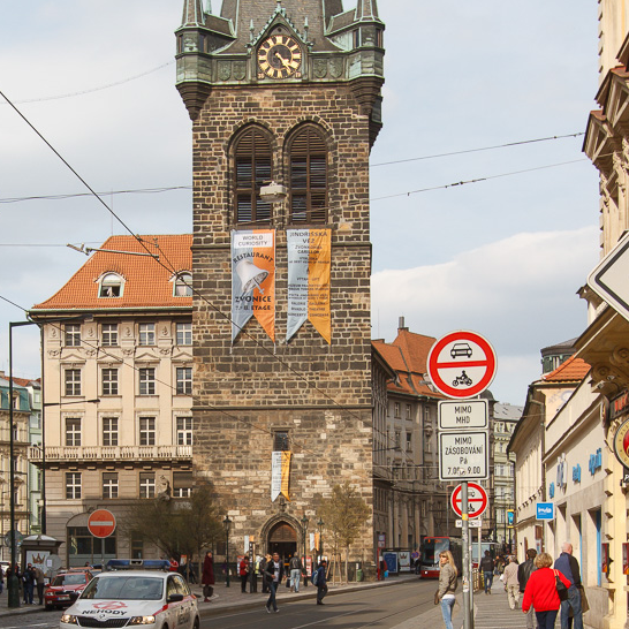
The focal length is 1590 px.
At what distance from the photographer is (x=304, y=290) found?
262 ft

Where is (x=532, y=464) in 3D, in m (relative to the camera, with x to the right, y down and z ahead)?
(8.99, 6.18, 66.99)

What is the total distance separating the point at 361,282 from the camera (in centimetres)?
7994

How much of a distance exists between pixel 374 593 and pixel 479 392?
55.0 m

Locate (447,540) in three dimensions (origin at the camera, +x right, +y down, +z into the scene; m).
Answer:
(3.61, 6.16, 44.20)

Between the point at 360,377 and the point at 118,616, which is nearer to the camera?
the point at 118,616

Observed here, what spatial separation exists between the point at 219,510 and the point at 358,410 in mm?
8536

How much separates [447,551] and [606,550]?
373 cm

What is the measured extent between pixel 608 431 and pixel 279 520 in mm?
55835

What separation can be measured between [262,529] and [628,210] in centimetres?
5665

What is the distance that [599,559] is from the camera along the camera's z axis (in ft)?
114

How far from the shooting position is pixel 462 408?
578 inches

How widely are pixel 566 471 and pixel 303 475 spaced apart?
37.2 meters

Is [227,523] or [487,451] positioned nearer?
[487,451]

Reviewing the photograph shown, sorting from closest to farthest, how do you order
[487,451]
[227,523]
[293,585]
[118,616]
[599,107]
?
1. [487,451]
2. [118,616]
3. [599,107]
4. [293,585]
5. [227,523]

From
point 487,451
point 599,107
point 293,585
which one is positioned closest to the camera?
point 487,451

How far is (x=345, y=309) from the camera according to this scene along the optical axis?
79844mm

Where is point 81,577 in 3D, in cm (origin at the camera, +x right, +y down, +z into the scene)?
(-725, 817, 4958)

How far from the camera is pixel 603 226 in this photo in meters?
30.2

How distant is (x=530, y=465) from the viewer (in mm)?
69473

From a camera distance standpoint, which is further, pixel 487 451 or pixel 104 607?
pixel 104 607

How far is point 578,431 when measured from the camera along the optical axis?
38.1 m

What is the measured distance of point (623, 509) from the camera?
2716 centimetres
